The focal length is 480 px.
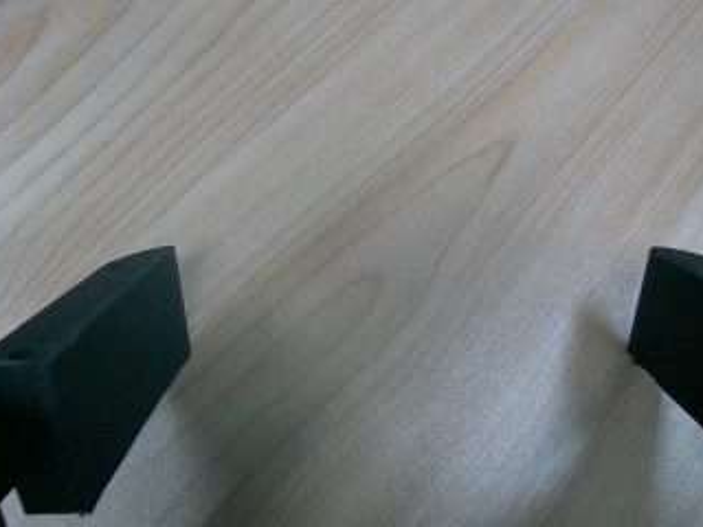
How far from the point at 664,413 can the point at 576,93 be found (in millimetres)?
97

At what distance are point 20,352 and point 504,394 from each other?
0.302 ft

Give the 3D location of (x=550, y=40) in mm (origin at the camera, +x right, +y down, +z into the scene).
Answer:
(67, -75, 156)

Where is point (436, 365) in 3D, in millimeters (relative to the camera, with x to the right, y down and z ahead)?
(20, 24, 112)

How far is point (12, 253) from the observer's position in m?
0.129

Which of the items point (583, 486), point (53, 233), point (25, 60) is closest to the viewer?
point (583, 486)

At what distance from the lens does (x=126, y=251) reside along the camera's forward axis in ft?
0.422

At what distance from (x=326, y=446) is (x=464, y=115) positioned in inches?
4.02

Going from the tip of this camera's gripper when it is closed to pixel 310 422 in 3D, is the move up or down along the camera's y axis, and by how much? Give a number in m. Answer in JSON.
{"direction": "down", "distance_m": 0.034}

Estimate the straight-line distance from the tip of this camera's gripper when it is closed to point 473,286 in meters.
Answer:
0.019

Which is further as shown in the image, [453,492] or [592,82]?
[592,82]

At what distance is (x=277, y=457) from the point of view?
105 millimetres

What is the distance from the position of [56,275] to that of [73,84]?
0.068 meters

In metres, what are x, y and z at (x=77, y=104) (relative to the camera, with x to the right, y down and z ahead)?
(-0.085, -0.050, 0.151)

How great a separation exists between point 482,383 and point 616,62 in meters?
0.116

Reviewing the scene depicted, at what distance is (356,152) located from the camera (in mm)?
139

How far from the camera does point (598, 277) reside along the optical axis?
0.119 m

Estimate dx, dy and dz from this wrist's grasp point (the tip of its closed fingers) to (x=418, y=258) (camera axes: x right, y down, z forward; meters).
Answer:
(0.003, -0.003, 0.013)

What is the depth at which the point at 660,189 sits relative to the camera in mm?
129

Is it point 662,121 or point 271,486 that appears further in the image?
point 662,121

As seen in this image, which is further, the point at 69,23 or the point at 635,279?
the point at 69,23

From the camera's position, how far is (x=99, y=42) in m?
0.162

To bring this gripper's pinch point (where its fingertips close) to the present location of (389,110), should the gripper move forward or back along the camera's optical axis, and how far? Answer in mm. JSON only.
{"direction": "forward", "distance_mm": 35}

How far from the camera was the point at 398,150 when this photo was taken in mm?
139

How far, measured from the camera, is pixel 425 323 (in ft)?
0.382

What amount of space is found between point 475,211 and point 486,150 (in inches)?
0.85

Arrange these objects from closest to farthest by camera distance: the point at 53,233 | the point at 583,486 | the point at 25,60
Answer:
the point at 583,486, the point at 53,233, the point at 25,60
